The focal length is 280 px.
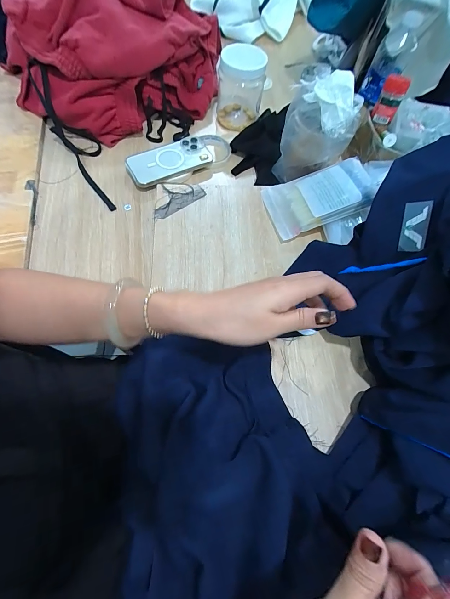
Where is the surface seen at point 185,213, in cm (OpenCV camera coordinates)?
(-6.7, -14.7, 47.4)

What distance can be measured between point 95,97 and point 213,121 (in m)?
0.24

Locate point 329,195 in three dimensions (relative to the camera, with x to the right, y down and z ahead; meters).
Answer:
(0.172, -0.171, 0.459)

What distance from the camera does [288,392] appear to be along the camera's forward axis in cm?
37.3

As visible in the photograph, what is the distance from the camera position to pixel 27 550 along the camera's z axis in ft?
0.88

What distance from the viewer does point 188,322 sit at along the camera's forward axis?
240 mm

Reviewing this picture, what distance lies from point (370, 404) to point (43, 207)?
23.83 inches

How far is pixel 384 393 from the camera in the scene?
326mm

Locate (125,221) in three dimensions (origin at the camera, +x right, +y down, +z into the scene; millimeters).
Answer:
(-182, -142, 509)

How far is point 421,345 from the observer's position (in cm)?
30.7

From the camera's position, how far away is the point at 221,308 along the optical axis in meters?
0.24

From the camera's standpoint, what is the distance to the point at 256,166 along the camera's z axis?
0.58 meters

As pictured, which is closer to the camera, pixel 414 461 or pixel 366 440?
pixel 414 461

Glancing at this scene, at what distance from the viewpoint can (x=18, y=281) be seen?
278 mm

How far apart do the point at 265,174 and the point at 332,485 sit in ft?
1.76

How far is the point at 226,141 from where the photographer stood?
59.5 cm

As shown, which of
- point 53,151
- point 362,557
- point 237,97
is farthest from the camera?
point 237,97

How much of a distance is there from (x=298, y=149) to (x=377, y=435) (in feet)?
1.43

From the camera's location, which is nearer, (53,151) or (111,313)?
(111,313)

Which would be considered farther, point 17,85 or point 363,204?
point 17,85

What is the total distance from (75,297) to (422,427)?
1.219 ft

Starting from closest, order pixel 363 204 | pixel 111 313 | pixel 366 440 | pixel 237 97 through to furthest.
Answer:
pixel 111 313
pixel 366 440
pixel 363 204
pixel 237 97

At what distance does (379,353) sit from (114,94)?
657 millimetres
